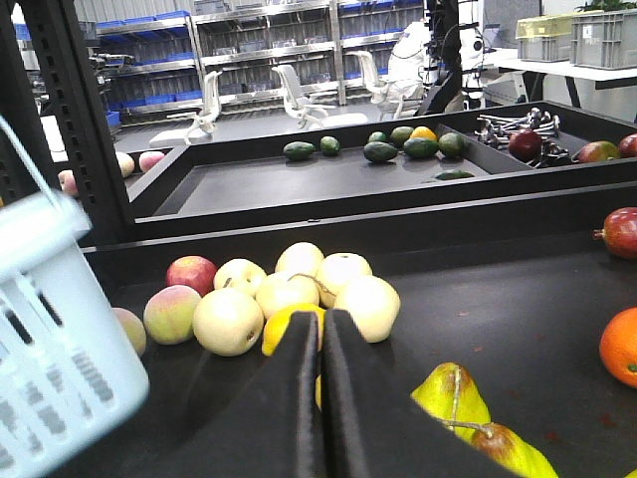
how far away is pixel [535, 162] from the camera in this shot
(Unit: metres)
1.171 m
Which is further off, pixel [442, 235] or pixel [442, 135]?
pixel [442, 135]
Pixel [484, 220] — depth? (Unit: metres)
0.818 m
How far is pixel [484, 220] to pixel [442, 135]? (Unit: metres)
0.593 m
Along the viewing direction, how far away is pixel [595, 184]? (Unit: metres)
0.912 m
